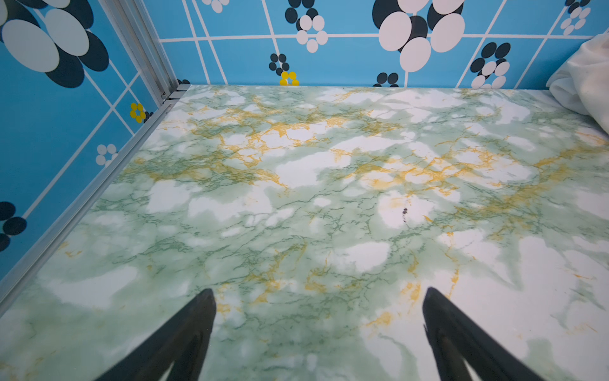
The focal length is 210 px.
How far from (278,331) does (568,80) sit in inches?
20.84

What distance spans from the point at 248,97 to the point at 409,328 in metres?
0.356

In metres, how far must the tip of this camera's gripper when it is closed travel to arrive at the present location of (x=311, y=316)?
0.079

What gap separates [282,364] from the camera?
0.461 ft

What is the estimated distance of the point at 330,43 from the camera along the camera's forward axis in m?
0.382

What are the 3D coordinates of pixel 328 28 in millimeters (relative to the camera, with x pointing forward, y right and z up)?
(367, 18, 237)

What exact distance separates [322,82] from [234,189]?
289mm

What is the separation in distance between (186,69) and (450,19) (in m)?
0.481

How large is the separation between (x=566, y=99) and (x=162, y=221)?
23.22 inches

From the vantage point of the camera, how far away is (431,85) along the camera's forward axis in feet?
1.418

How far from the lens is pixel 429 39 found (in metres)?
0.379

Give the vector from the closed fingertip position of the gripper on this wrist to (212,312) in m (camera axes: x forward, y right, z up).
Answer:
(0.001, -0.046, -0.006)

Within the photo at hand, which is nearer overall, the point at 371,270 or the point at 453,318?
the point at 453,318

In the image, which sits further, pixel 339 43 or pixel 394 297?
pixel 339 43

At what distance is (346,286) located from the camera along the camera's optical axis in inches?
6.77

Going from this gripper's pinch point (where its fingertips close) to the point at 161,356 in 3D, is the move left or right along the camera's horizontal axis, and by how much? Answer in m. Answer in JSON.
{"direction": "left", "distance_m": 0.047}

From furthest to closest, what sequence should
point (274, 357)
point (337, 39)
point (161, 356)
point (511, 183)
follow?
point (337, 39) > point (511, 183) > point (274, 357) > point (161, 356)

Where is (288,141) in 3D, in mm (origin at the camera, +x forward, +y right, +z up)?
(288, -39, 45)

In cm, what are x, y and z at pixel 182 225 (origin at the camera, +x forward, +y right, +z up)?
(20.4, -13.0, -4.4)

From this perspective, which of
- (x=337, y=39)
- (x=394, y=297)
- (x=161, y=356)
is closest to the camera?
(x=161, y=356)

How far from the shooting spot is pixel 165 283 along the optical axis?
0.171 metres

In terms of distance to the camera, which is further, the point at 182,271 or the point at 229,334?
the point at 182,271

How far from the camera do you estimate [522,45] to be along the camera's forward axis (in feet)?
1.265

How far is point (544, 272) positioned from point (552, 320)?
0.121 ft

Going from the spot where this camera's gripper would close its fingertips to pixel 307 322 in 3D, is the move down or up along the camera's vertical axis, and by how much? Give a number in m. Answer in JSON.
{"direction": "down", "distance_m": 0.049}

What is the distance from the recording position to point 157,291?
0.167 meters

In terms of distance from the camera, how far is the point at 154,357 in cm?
6.2
